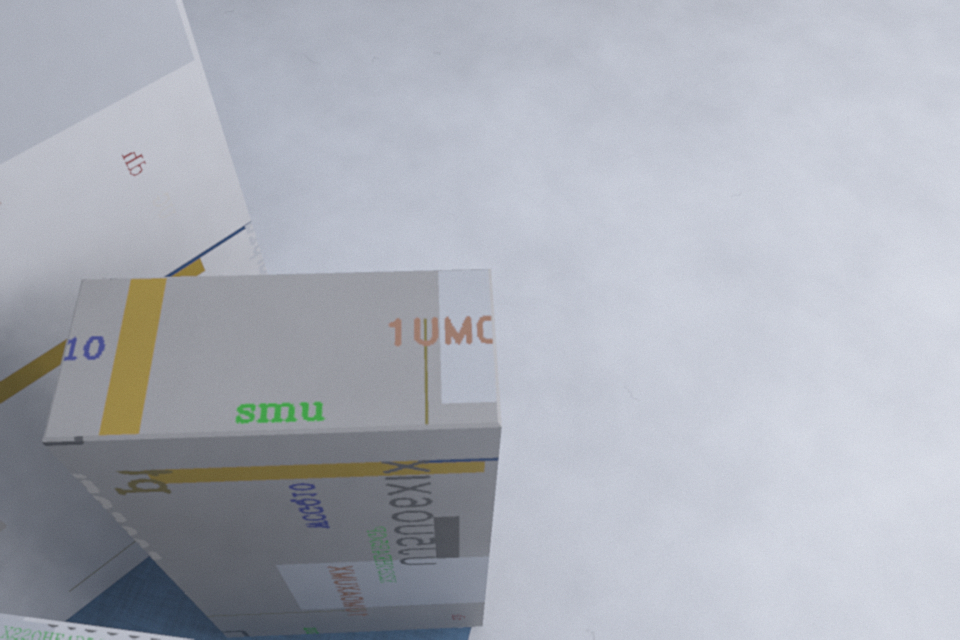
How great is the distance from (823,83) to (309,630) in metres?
0.404

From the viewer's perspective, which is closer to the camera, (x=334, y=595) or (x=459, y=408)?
(x=459, y=408)

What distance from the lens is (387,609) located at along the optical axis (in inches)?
12.08

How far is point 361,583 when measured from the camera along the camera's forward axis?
0.279m

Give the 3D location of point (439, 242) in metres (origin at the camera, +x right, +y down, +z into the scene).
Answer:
(-0.020, -0.039, 0.435)

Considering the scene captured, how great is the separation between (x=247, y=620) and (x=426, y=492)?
13.3 centimetres

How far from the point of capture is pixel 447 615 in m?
0.318

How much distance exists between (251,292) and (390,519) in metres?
0.072

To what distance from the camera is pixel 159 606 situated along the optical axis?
33.6 cm

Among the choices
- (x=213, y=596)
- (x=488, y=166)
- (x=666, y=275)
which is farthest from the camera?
(x=488, y=166)

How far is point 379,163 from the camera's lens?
1.519 ft

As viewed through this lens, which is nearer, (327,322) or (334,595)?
(327,322)

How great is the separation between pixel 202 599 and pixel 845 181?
0.374m

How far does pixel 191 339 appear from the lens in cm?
19.6

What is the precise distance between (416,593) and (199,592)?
70 millimetres

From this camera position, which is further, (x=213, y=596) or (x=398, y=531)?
(x=213, y=596)

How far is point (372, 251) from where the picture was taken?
431mm

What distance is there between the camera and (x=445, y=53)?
0.510 metres

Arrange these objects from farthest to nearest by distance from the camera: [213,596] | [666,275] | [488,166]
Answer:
[488,166] > [666,275] > [213,596]

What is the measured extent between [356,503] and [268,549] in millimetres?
43

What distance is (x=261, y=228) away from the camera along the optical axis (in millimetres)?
438

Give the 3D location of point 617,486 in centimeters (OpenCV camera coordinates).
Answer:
(5.8, 7.0, 36.7)

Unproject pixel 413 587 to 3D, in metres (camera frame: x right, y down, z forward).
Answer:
(-0.022, 0.087, 0.286)
